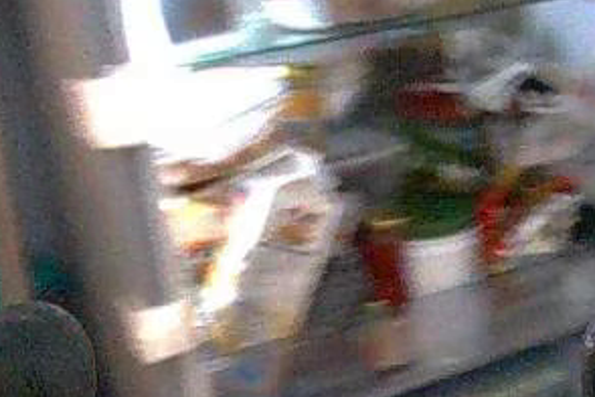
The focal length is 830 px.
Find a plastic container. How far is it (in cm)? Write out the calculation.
Pixel: (436, 264)
Opposite edges: (406, 270), (479, 253)
Apparent size = √((479 - 406)² + (270 - 253)²) = 75 px
Actual size ≈ 7.2 cm
Depth = focal length × actual size / apparent size = 830 × 7.2 / 75 = 79.7 cm
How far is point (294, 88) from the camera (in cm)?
74.5
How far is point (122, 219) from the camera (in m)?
0.486
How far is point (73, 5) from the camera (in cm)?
43.9
